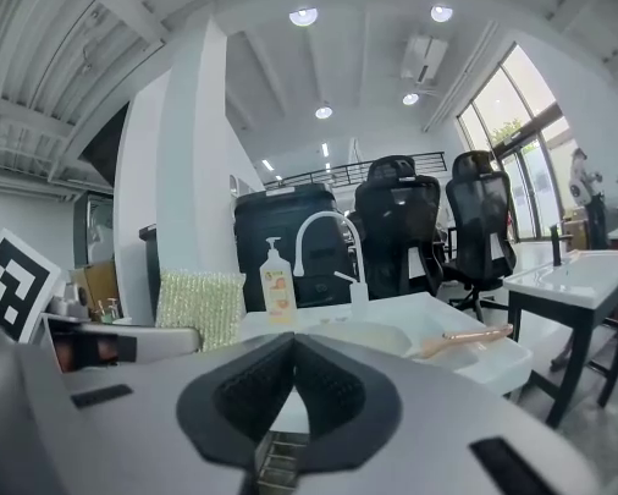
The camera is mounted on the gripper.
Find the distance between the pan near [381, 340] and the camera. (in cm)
46.4 cm.
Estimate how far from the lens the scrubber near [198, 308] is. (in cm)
16.4 cm.
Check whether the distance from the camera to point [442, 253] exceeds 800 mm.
Yes.
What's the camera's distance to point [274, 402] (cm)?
8.3 cm.
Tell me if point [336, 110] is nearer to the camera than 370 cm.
No.
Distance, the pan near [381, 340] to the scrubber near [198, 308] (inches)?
18.7 in.
